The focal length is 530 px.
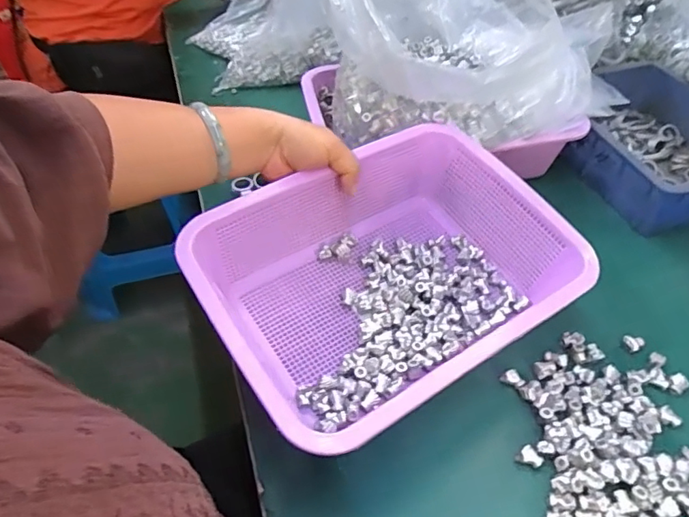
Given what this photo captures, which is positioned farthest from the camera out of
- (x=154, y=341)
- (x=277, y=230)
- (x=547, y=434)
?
(x=154, y=341)

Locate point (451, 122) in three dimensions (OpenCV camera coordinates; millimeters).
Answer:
(111, -140, 544)

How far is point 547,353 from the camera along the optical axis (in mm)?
458

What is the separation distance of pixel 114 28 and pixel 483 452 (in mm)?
997

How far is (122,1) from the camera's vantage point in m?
0.966

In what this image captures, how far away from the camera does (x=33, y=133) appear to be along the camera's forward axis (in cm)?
32.3

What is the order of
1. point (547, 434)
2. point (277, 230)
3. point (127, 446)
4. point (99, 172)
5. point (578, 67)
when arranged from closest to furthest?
point (127, 446)
point (99, 172)
point (547, 434)
point (277, 230)
point (578, 67)

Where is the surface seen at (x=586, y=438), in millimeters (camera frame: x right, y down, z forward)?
(184, 136, 400)

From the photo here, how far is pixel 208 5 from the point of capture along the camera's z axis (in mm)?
1053

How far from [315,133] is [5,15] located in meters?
1.642

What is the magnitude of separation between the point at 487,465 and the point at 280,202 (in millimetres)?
273

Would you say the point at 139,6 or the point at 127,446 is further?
the point at 139,6

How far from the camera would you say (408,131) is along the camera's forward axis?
51.8cm

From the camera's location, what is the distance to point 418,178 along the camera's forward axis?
0.549 m

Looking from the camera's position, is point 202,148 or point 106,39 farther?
point 106,39

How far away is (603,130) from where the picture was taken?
68.5cm

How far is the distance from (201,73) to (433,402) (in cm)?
67.0

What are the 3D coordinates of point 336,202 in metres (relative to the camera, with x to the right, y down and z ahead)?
(-0.008, -0.054, 0.509)

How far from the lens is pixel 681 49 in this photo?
73.2cm

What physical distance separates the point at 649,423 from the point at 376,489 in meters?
0.218

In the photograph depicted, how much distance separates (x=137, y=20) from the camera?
1.007 metres

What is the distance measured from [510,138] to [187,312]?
3.630ft

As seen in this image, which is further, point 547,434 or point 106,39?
point 106,39
